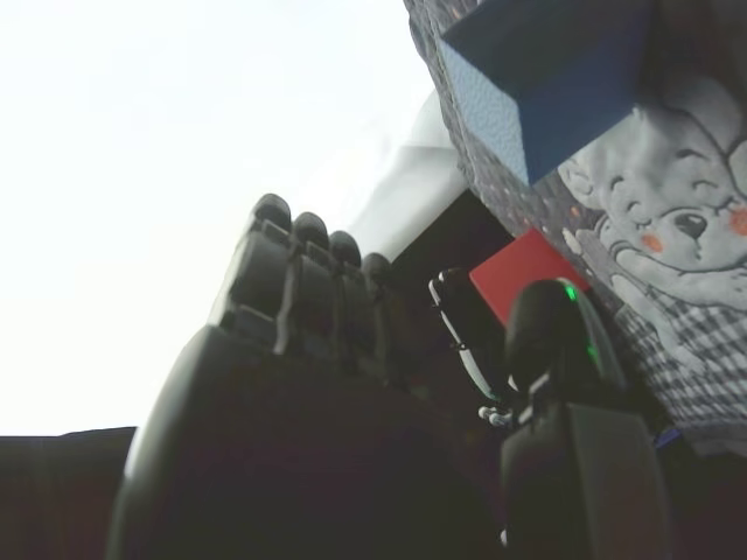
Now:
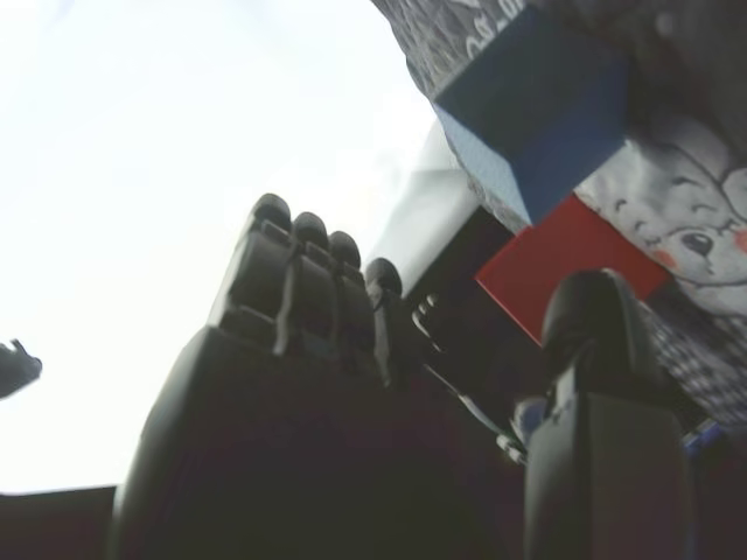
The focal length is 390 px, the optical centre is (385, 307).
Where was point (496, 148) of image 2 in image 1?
[506, 87]
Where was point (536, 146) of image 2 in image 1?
[548, 90]
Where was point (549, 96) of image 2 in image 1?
[567, 38]
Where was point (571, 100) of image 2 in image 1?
[589, 45]
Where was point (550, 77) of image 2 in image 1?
[569, 19]
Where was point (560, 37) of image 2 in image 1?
out of view
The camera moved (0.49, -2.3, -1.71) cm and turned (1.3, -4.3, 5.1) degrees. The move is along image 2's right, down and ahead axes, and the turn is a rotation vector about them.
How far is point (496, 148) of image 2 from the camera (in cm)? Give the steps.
Same point in image 1: (506, 87)
Lens distortion: small
With the camera's turn undone = (506, 87) rotated by (-1.3, 4.3, -5.1) degrees = (517, 82)
Disparity in y = 82 − 148 = -66 px
Pixels from centre = 82 − 307 = -225 px
Depth = (focal length × move down − pixels from centre × move ahead) ÷ disparity = (390 × (-2.3) − (-225) × (-1.71)) ÷ (-66) = (-897 − 384.75) ÷ (-66) = -1281.75 ÷ (-66) = 19.4 cm
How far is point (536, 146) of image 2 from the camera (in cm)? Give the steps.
Same point in image 1: (548, 90)
Lens distortion: small
With the camera's turn undone = (548, 90) rotated by (-1.3, 4.3, -5.1) degrees = (561, 79)
Disparity in y = 79 − 146 = -67 px
Pixels from centre = 79 − 307 = -228 px
Depth = (focal length × move down − pixels from centre × move ahead) ÷ disparity = (390 × (-2.3) − (-228) × (-1.71)) ÷ (-67) = (-897 − 389.88) ÷ (-67) = -1286.88 ÷ (-67) = 19.2 cm
